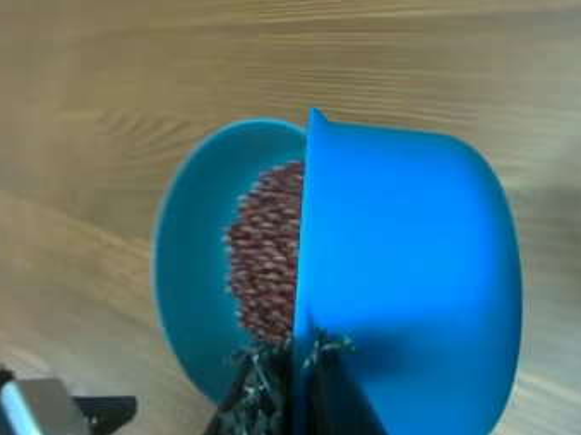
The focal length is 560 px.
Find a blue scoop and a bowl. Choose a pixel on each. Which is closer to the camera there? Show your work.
Blue scoop: pixel (410, 286), depth ~ 10.0 cm
Bowl: pixel (254, 144), depth ~ 35.3 cm
Comparison: 10.0 < 35.3
Closer: blue scoop
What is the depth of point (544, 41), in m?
0.34
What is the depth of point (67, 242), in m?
0.60
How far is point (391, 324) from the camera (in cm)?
9.9
